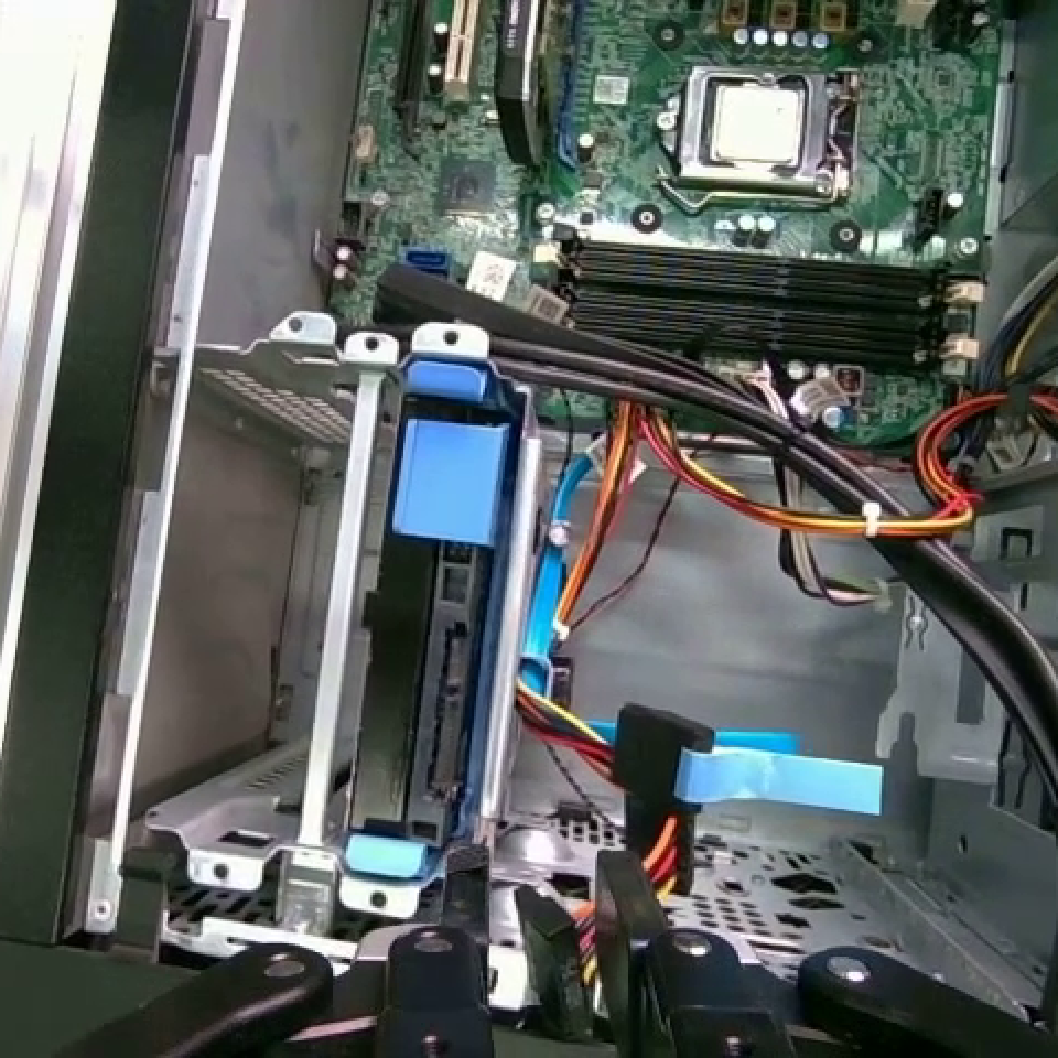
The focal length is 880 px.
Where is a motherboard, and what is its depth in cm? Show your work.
Location: (739, 186)
Edges: (352, 160), (985, 230)
Size in pixels = sqrt((985 - 352)^2 + (230 - 160)^2) = 637 px
Physical size ≈ 24.6 cm
Distance = focal length * physical size / size in pixels = 880 * 24.6 / 637 = 34.0 cm
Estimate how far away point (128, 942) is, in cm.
18.4
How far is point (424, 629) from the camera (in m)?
0.197
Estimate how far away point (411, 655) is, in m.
0.196
